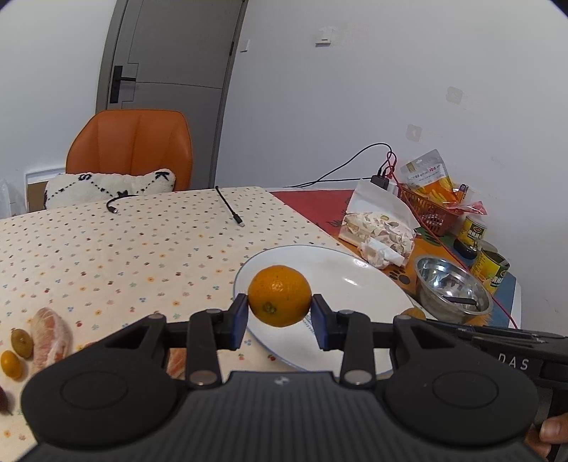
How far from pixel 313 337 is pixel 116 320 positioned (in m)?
0.206

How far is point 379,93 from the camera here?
0.836 meters

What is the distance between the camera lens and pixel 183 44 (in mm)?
1265

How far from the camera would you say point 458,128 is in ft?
2.119

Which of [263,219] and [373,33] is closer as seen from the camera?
[263,219]

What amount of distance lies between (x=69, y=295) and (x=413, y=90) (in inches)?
40.83

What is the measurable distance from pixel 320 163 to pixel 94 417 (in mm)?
1167

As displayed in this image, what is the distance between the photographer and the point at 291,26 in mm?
1079

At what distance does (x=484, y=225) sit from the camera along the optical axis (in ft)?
2.078

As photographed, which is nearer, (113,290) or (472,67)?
(113,290)

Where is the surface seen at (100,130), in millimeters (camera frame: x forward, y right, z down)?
(715, -639, -378)

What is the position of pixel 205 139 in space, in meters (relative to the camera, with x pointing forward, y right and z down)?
(1.725, -0.539, -0.691)

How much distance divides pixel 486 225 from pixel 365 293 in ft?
1.991

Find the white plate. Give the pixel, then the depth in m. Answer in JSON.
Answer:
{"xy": [341, 281], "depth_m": 0.344}

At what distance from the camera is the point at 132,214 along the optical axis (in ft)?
1.368

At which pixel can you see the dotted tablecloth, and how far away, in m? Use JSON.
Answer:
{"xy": [124, 249], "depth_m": 0.328}

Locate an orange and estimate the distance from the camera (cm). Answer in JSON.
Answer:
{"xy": [279, 296], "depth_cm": 14.1}

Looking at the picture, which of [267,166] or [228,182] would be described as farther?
[228,182]

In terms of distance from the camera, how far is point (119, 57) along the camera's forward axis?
1.061 meters

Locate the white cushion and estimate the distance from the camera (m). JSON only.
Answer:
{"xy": [107, 187], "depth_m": 0.695}

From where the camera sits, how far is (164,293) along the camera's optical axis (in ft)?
0.904
